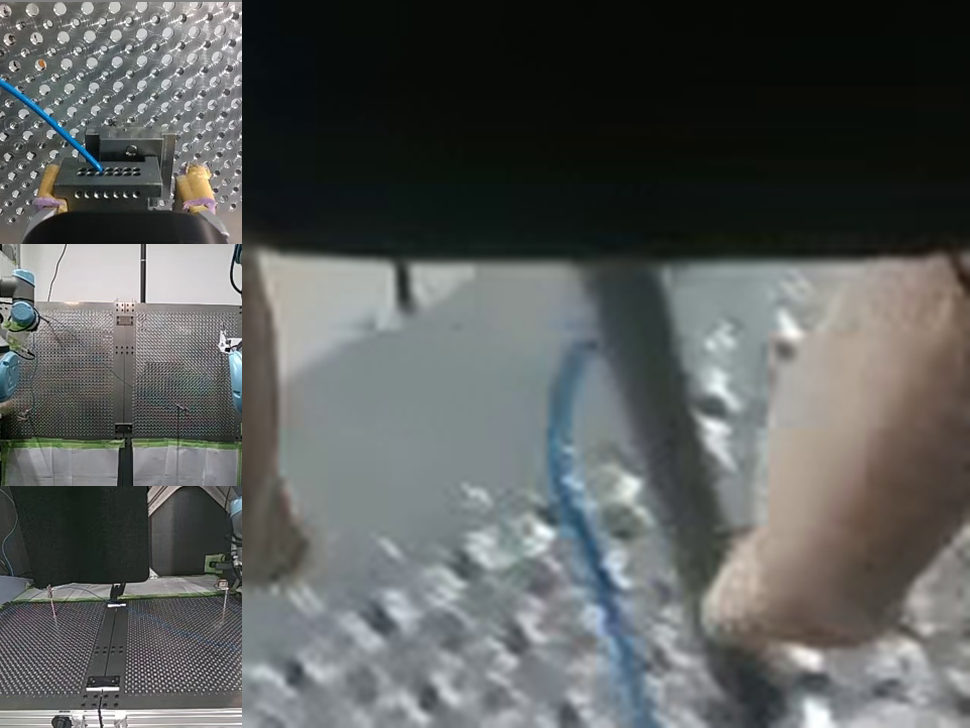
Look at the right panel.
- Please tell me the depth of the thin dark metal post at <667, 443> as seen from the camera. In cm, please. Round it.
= 27
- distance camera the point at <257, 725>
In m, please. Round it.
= 0.35
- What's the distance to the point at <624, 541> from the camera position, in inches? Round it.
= 14
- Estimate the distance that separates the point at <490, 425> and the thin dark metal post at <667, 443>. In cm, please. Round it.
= 12
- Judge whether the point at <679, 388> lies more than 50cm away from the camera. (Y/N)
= N.
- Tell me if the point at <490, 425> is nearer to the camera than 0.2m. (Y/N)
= N.
